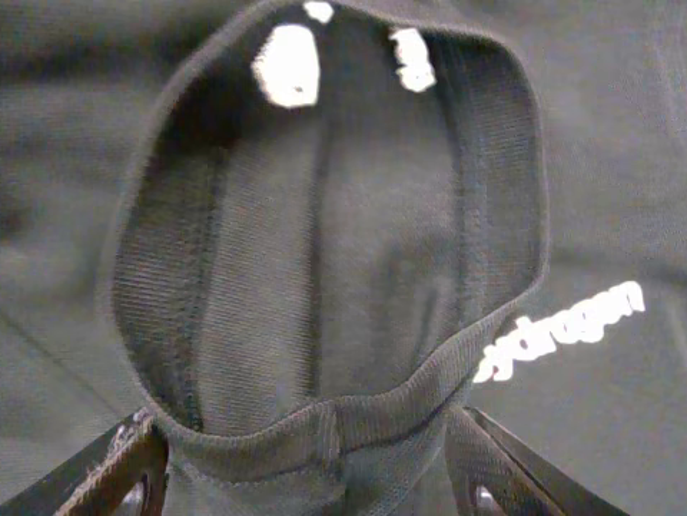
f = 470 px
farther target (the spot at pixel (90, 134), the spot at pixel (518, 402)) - The spot at pixel (518, 402).
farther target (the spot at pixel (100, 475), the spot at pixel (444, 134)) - The spot at pixel (444, 134).
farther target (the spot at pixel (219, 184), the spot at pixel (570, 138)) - The spot at pixel (570, 138).
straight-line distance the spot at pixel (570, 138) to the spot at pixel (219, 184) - 10.8 cm.
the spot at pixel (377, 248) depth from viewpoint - 13.0 cm.
